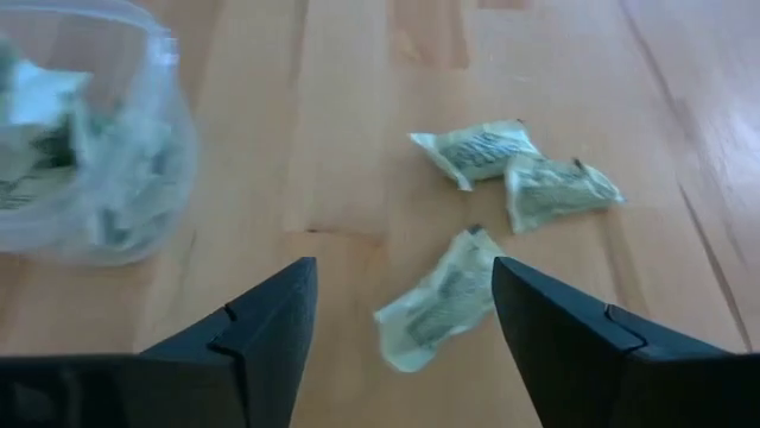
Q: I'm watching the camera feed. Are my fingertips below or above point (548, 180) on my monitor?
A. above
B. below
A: B
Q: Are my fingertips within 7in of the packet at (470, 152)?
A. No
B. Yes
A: B
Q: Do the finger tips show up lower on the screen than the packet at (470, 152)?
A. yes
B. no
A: A
